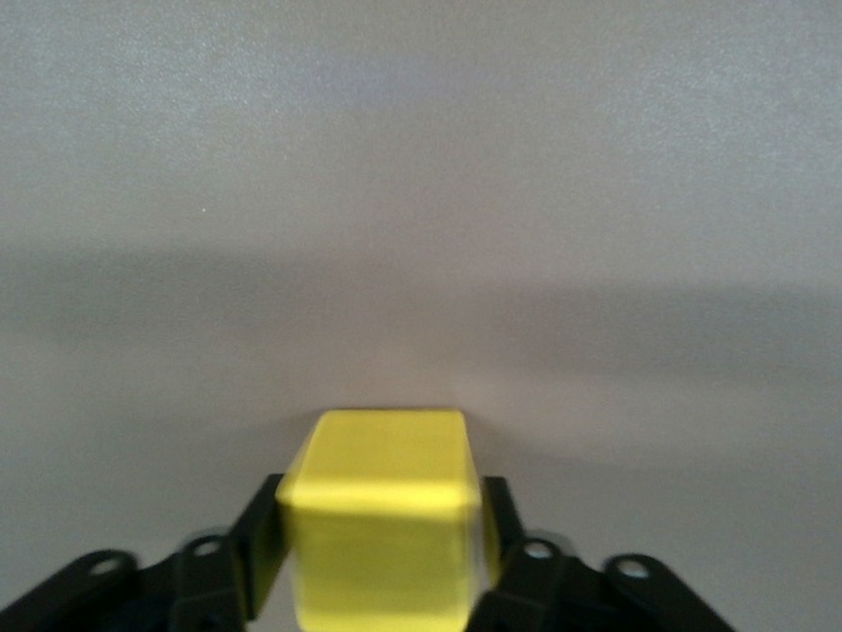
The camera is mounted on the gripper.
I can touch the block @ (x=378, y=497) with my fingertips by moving 0.1 cm to the left, 1.8 cm up and 3.2 cm back.
